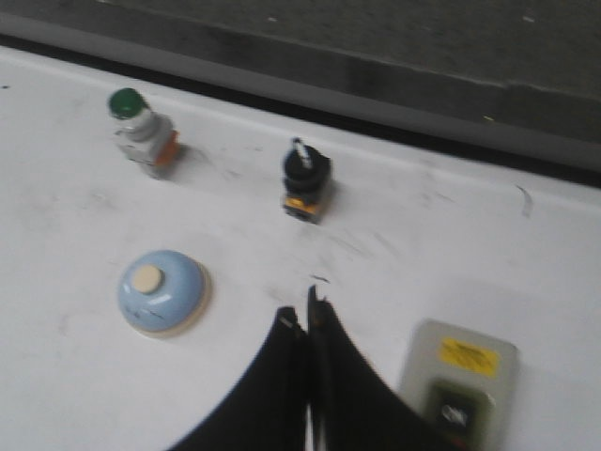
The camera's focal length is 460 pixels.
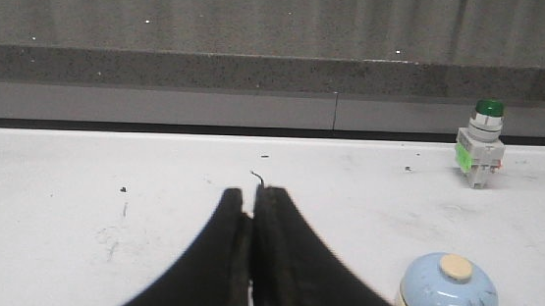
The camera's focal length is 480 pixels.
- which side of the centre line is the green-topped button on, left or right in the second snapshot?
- Right.
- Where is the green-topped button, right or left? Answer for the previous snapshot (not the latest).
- Left.
